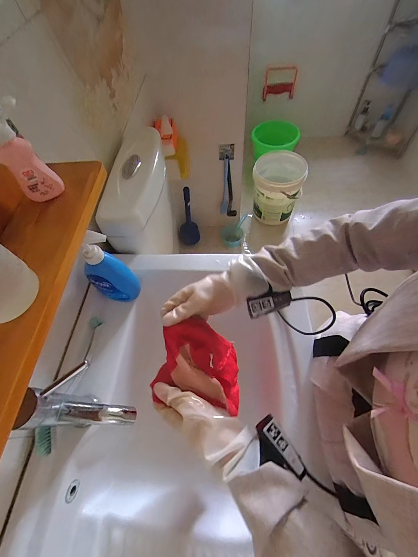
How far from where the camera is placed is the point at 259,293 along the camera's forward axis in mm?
371

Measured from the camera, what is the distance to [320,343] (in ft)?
1.430

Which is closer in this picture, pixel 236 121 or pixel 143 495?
pixel 143 495

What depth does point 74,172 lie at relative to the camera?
1.268ft

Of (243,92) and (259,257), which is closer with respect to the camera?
(259,257)

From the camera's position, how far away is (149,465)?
1.814 ft

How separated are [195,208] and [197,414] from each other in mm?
1390

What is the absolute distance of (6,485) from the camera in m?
0.393

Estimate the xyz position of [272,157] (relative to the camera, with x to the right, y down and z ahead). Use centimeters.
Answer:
(40.3, -76.9, 153.8)

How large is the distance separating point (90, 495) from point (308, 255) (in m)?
0.595

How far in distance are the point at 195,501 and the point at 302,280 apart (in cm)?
52.3

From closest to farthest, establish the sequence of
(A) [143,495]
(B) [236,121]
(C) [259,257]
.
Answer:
(C) [259,257] < (A) [143,495] < (B) [236,121]

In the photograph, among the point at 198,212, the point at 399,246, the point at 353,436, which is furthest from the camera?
the point at 198,212

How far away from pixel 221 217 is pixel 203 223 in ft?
0.432

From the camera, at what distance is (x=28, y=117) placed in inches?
19.82

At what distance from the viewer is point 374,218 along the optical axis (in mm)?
306

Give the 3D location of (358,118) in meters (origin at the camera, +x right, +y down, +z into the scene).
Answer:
(1.334, -1.427, 2.146)

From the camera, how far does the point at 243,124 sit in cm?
116.7

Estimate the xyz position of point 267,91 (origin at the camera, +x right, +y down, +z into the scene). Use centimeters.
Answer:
(48.3, -152.8, 196.8)

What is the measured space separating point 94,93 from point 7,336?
61.8cm

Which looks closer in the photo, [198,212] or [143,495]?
[143,495]

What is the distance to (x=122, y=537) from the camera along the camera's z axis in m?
0.437
